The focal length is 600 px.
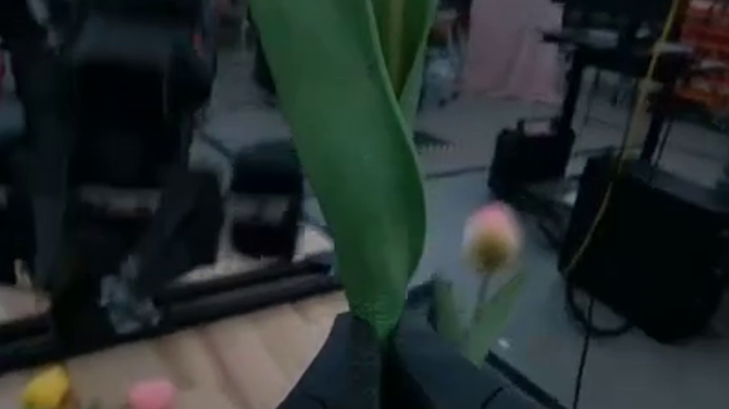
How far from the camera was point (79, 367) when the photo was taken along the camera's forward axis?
608 mm

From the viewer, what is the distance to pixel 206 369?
63.3 centimetres

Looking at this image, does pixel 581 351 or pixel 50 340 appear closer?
pixel 50 340

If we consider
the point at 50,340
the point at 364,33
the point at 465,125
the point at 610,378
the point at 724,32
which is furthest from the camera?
the point at 724,32

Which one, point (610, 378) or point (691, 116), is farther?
point (691, 116)

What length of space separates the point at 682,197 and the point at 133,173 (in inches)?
88.61

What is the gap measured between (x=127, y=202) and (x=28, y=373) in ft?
1.334

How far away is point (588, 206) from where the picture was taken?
2.461 metres

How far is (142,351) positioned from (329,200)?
2.021ft

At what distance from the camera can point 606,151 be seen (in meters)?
2.438

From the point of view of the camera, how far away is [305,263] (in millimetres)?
841

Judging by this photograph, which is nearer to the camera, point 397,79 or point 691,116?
point 397,79

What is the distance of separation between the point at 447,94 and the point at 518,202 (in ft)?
7.819

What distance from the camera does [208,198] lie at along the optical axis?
0.976ft

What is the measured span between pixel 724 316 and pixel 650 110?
3.264ft

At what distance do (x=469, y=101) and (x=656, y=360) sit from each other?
356.4cm

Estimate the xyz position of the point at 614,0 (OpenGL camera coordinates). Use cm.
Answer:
(109.5, 89.6, -274.4)

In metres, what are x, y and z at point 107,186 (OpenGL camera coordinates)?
(-0.133, 0.009, -0.300)

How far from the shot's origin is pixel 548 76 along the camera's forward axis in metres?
5.229

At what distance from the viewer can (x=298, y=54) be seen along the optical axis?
10.5 cm

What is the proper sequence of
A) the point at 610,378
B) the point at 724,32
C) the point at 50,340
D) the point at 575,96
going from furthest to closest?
1. the point at 724,32
2. the point at 575,96
3. the point at 610,378
4. the point at 50,340

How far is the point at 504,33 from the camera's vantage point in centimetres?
535.6

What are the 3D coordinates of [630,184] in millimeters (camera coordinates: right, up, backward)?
(994, 73, -2307)
